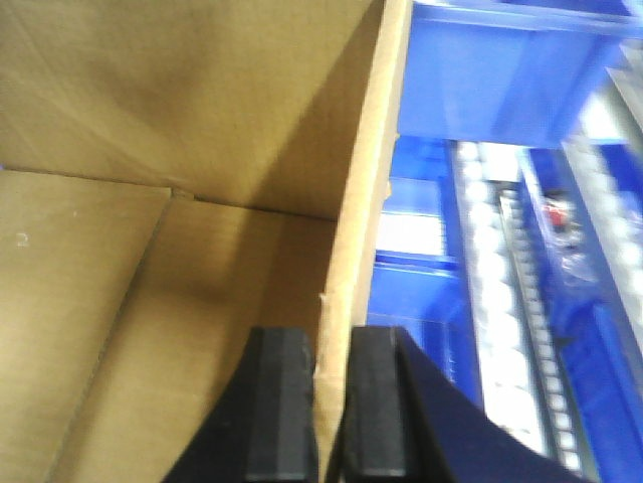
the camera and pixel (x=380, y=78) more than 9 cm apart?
Yes.
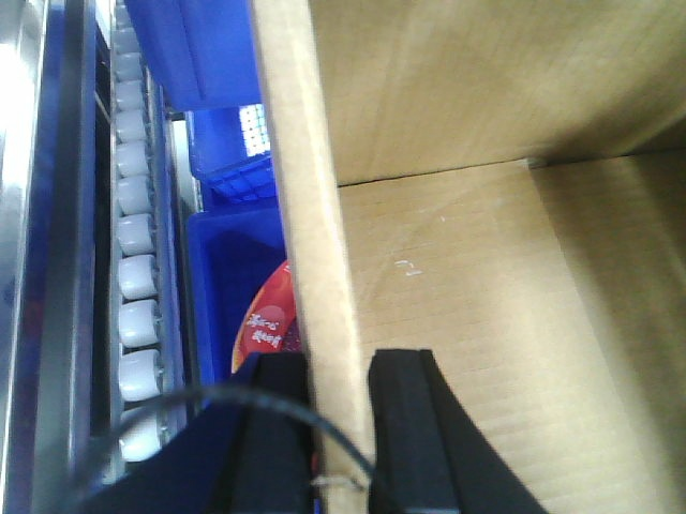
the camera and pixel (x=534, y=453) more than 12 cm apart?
Yes.
